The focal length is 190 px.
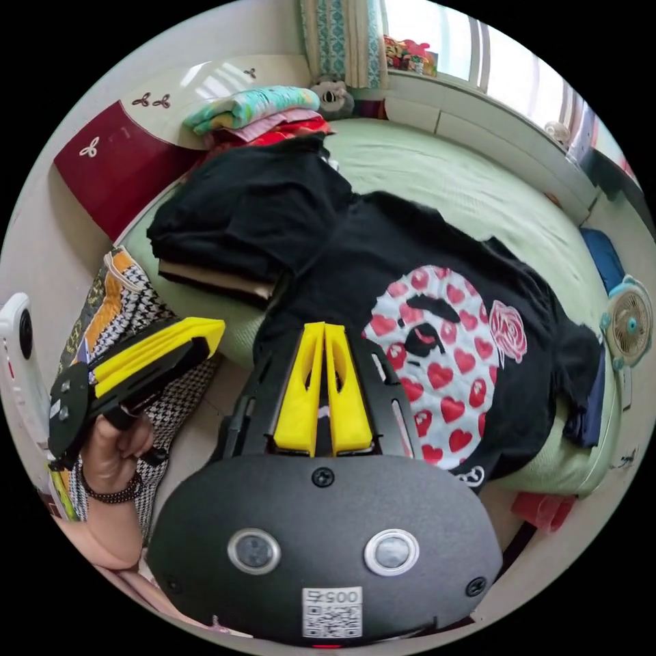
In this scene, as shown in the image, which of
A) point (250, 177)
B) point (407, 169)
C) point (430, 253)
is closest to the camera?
point (250, 177)

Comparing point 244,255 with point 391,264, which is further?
point 391,264

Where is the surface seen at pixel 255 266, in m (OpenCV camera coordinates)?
(-0.127, -0.113, 0.296)

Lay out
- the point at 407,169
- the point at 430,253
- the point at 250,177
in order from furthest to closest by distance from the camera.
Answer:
the point at 407,169 → the point at 430,253 → the point at 250,177

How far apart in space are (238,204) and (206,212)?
68 millimetres

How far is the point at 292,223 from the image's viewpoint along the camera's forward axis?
12.28 inches

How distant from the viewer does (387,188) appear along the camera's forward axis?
442mm

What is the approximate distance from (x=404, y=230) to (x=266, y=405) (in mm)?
449

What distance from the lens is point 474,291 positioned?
12.88 inches

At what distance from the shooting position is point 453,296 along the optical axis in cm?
32.8

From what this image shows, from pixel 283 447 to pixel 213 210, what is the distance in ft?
1.323

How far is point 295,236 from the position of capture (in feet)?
1.047

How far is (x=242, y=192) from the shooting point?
0.913 feet

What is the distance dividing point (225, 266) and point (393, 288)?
0.311 metres

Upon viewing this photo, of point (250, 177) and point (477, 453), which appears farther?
point (250, 177)

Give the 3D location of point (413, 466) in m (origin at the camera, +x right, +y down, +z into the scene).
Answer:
(0.026, 0.041, 0.047)

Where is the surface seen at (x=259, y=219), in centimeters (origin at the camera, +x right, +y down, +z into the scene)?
(-12.8, -20.2, 29.0)

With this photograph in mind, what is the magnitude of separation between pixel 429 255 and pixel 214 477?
0.454m

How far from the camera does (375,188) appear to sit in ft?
1.453

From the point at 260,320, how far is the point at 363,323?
0.623ft

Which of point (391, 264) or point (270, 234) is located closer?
point (270, 234)

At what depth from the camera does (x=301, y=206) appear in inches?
12.30

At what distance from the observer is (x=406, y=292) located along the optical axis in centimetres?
33.9
